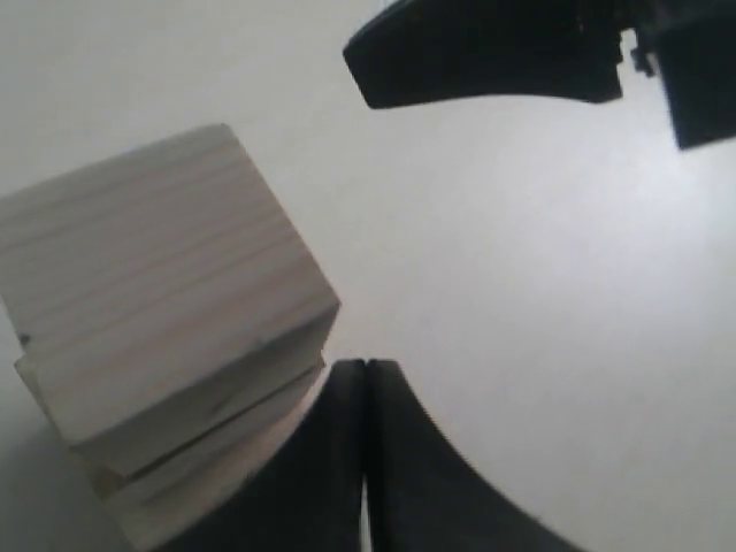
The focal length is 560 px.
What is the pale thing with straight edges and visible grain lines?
It is a wooden block on top of a stack.

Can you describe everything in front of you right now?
A stack of pale wooden blocks stands on the left, seen from above against a plain, light grey surface. Dark gripper parts reach in from the top right and the bottom of the view. The image is a bit blurry, with a soft bright patch on the right side of the surface.

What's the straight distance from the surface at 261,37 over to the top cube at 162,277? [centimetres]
32.1 cm

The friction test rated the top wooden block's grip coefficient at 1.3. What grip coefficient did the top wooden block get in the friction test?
1.3

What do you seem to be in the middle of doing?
I seem to be stacking or handling wooden blocks.

